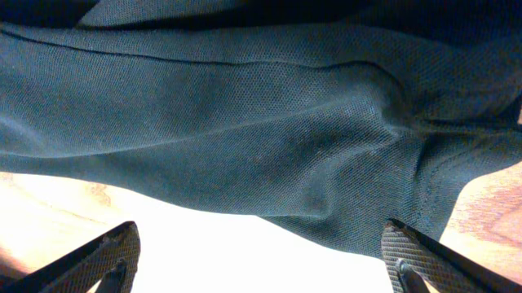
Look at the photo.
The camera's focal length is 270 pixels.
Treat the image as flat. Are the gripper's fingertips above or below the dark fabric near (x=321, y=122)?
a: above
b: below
b
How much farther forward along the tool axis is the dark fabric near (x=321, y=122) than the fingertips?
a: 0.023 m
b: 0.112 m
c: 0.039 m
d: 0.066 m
c
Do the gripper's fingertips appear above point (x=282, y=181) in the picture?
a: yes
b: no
b
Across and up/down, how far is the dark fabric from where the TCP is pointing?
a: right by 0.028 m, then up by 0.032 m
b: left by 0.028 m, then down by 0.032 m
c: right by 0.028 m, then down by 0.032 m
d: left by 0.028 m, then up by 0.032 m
a
